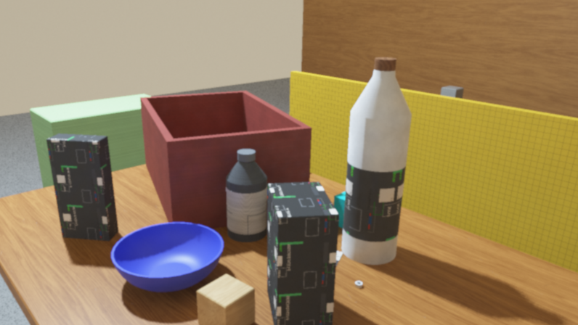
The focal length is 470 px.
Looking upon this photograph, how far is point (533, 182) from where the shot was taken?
966 mm

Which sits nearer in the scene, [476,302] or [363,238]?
[476,302]

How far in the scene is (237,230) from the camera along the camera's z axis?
78.1 cm

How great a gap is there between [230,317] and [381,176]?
0.29 meters

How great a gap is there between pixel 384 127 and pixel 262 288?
0.940 ft

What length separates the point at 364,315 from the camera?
610 mm

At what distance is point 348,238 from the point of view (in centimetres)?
73.8

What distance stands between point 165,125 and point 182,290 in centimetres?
54.9

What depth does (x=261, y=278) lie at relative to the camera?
2.246 feet

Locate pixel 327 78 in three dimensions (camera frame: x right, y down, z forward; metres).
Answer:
(0.107, -0.236, 1.315)

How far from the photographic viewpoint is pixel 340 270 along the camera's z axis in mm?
712

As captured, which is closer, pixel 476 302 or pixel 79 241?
pixel 476 302

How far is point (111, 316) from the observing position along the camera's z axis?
23.39 inches

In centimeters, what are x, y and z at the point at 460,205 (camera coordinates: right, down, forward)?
(40.0, 10.1, 109.6)

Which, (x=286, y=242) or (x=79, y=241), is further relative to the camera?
(x=79, y=241)

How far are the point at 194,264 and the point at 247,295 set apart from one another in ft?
0.55

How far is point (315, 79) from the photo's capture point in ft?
4.42
